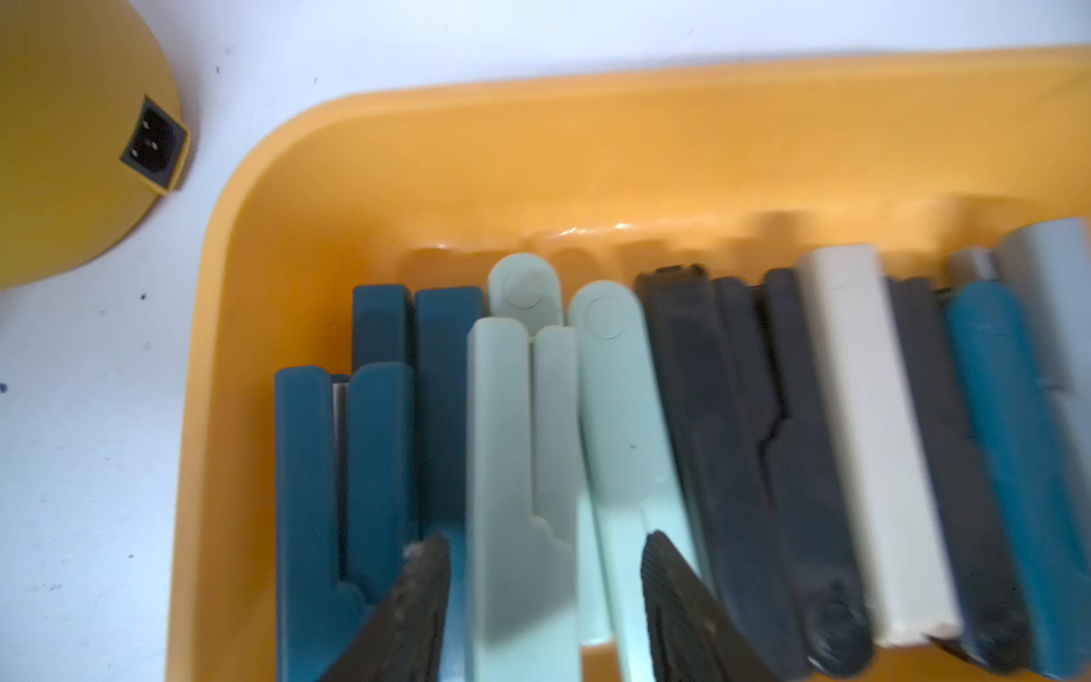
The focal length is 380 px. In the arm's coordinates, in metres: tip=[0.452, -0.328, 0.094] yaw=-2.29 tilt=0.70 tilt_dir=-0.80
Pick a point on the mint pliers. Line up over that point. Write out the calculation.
Mint pliers: pixel (519, 472)
Spot straight below the gripper: (538, 528)
Gap right in the image ≈ -0.005 m
Gap up in the image ≈ 0.015 m
Image right, in the arm's axes = (cos(yaw), sin(yaw)) = (cos(-2.29), sin(-2.29)) = (-0.659, -0.752)
Image up, in the arm's axes = (-sin(yaw), cos(yaw)) = (0.752, -0.659)
Move = gap right * image right + gap up * image up = -0.005 * (-0.659, -0.752) + 0.015 * (0.752, -0.659) = (0.015, -0.006) m
New position = tip + move = (0.452, -0.328) + (0.015, -0.006) = (0.467, -0.334) m
Length of the move = sqrt(0.015^2 + (-0.006)^2) = 0.016 m
Lined up to begin with (within 0.02 m)? 0.016 < 0.02, so yes
